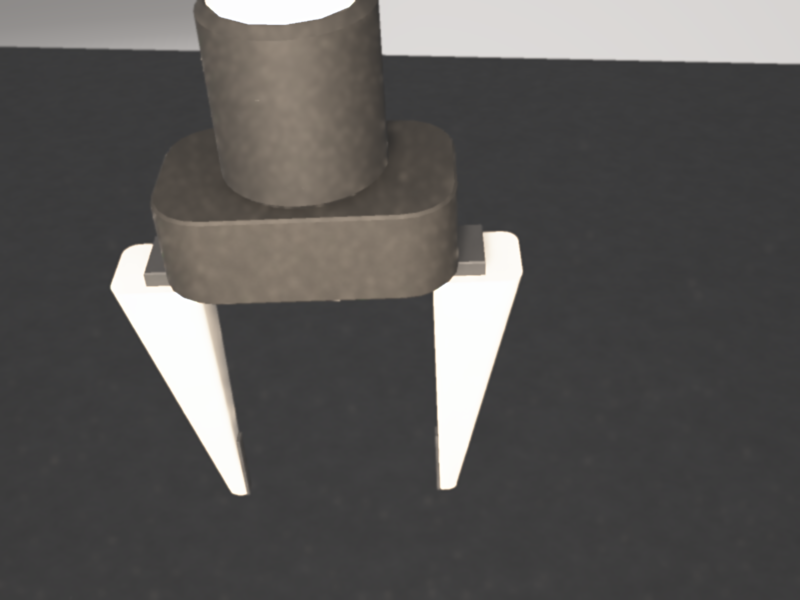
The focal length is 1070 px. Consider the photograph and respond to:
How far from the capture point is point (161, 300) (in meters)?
0.36

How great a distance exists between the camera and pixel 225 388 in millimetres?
403

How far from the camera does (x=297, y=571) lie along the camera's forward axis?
1.86m

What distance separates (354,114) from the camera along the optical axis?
31.2cm

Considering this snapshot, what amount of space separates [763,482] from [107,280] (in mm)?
1684

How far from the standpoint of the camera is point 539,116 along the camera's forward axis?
3.85 metres

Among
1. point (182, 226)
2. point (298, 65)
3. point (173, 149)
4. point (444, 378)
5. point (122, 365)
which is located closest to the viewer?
point (298, 65)

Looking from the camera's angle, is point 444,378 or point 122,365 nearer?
point 444,378

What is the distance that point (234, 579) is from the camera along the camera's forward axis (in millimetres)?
1846

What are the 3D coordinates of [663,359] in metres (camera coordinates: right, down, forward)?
(0.600, 0.135, 2.443)

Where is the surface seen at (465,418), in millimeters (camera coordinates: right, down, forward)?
(25, 45, 406)

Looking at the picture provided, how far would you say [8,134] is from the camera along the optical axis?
373.9cm

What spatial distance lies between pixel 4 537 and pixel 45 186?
164.6 cm

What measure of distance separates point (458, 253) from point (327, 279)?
4.5cm

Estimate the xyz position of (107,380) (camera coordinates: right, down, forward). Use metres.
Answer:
(-0.651, 0.179, 2.387)

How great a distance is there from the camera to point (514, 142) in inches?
142.96

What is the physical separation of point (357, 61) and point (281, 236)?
0.06 metres

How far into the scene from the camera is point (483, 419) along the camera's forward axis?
7.371 feet

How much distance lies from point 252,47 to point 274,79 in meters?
0.01

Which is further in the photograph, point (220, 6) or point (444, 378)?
point (444, 378)

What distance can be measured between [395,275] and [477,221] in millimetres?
2773

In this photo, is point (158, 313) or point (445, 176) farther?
point (158, 313)

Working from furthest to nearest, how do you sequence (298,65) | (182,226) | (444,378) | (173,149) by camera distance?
1. (444,378)
2. (173,149)
3. (182,226)
4. (298,65)
